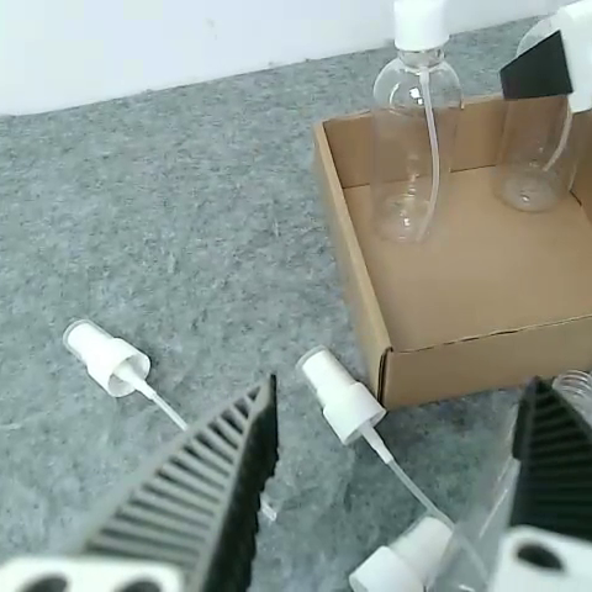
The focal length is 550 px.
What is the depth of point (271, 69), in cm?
47.1
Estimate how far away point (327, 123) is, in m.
0.327
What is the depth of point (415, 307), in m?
0.311
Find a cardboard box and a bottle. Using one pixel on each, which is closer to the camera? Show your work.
Cardboard box: at (511, 296), depth ≈ 31.0 cm
Bottle: at (418, 86), depth ≈ 26.5 cm
Depths: 26.5 < 31.0
Closer: bottle
